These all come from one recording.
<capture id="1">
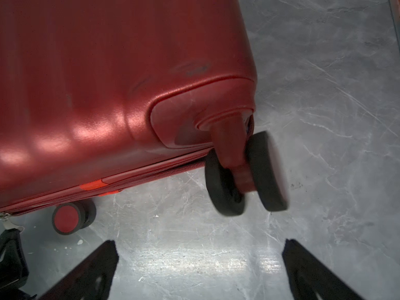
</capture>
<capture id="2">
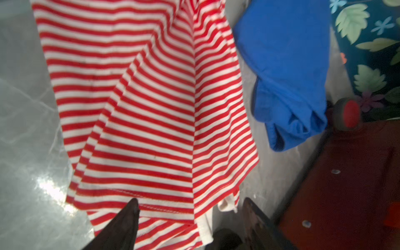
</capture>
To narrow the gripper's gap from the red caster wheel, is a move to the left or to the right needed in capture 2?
right
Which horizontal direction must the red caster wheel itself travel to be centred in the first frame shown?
right
